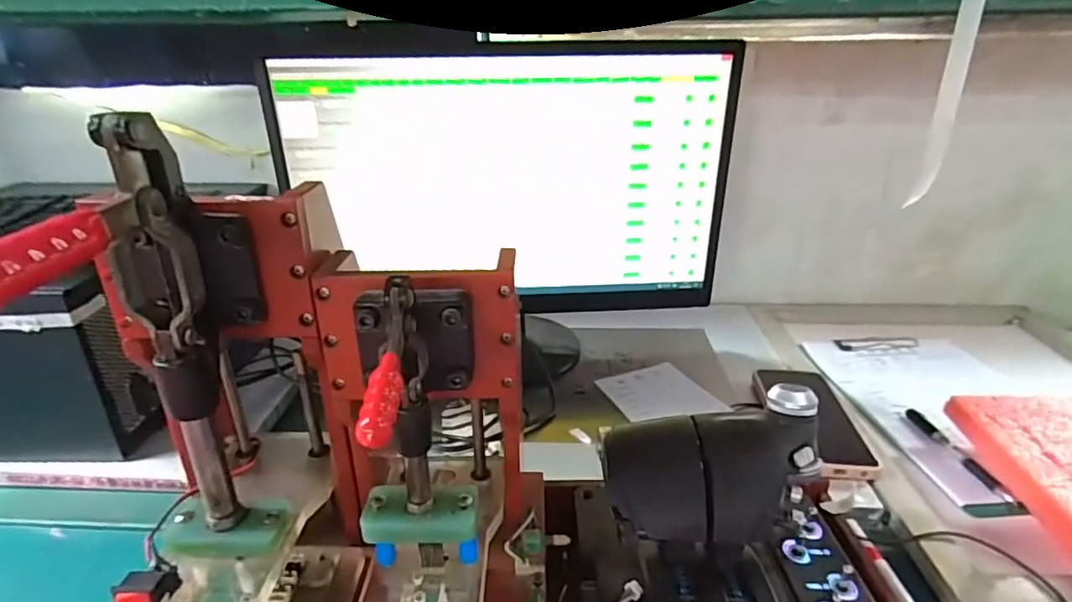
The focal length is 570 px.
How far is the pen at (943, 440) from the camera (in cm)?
56.7
